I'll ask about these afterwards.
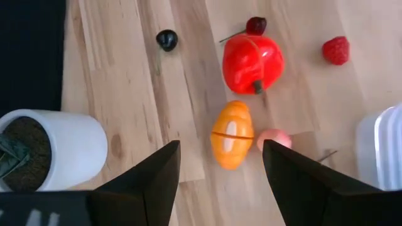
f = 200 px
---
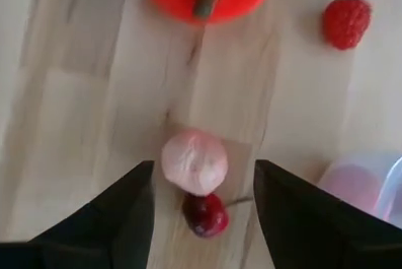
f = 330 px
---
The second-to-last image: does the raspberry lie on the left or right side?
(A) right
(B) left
(A) right
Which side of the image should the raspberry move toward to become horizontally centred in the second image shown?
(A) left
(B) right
(A) left
